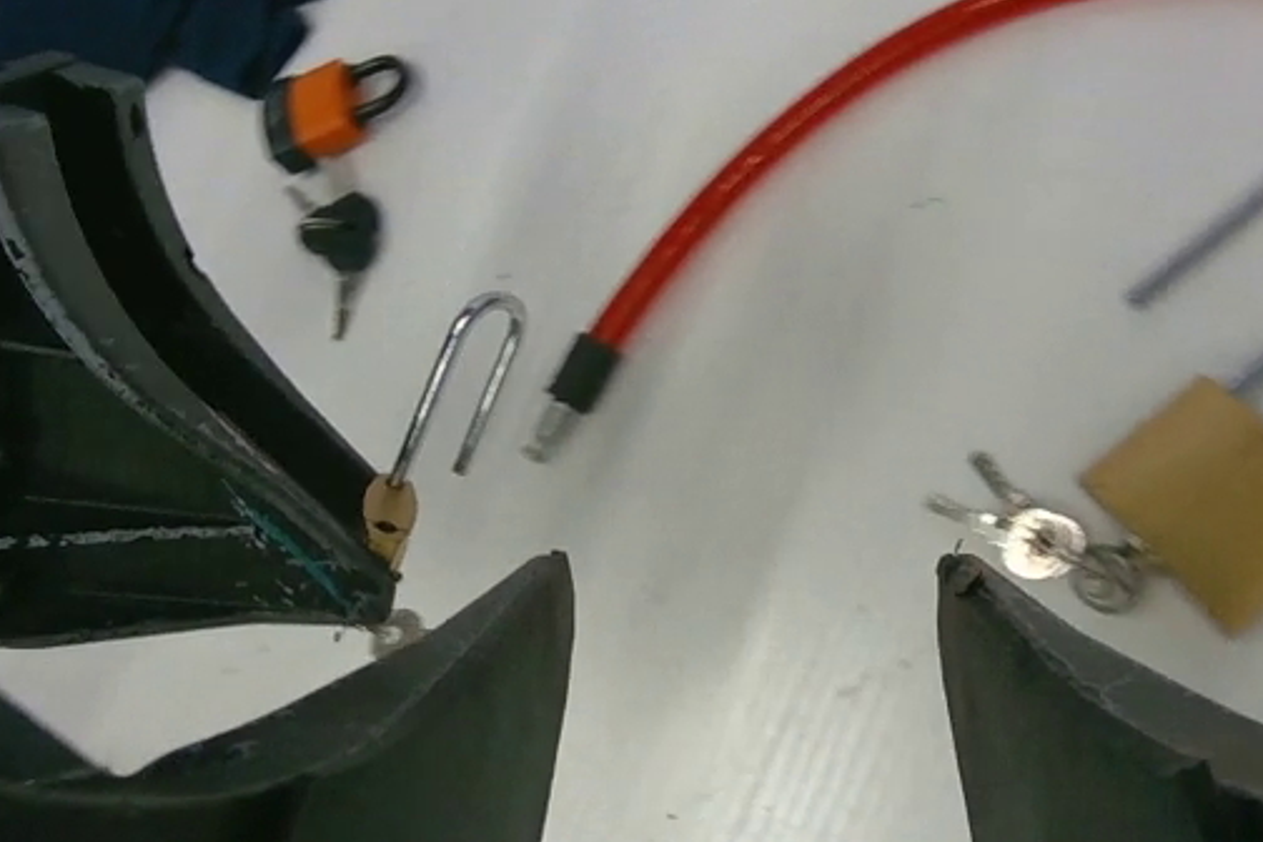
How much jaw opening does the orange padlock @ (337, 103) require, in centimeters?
3.9
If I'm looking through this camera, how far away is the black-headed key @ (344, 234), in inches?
16.5
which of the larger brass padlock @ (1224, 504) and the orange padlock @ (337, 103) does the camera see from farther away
orange padlock
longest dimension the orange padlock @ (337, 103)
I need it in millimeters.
70
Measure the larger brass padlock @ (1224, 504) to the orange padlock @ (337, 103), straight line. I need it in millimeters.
402
